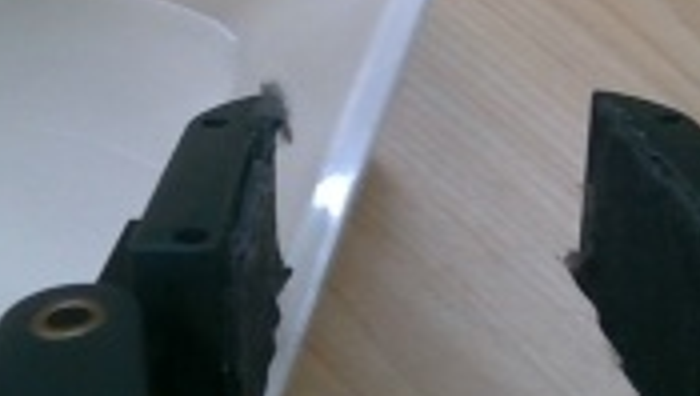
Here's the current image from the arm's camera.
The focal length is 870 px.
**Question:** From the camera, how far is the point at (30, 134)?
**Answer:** 7.6 in.

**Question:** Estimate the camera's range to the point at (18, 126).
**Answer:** 7.6 in.

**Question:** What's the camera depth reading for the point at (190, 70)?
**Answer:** 7.9 in.

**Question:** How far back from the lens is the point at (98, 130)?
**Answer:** 7.6 in.

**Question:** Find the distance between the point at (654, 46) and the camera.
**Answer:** 8.2 in.

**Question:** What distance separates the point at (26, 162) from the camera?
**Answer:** 7.5 in.

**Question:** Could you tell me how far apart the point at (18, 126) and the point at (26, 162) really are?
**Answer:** 0.4 in.

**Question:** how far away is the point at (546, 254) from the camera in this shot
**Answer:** 7.3 in.

